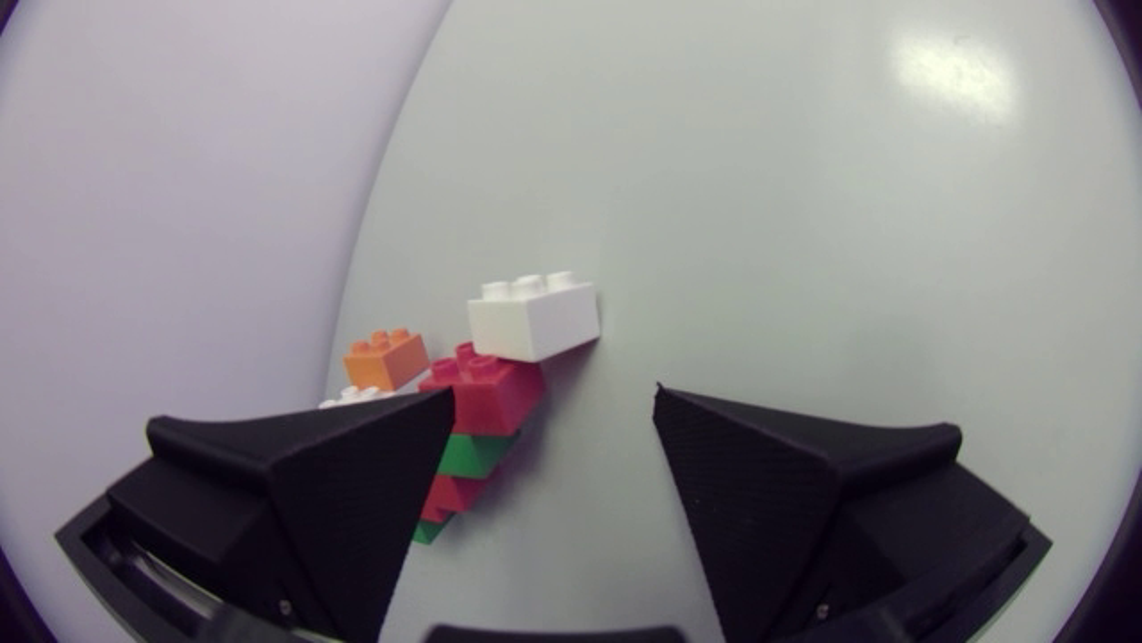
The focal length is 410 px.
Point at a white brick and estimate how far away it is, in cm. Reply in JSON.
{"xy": [532, 320], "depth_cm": 12.0}
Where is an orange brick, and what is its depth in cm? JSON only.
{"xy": [386, 358], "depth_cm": 17.7}
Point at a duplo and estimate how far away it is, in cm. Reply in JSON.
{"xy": [468, 402], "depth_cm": 12.5}
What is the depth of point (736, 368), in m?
0.102
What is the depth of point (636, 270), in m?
0.132
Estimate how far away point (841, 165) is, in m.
0.086
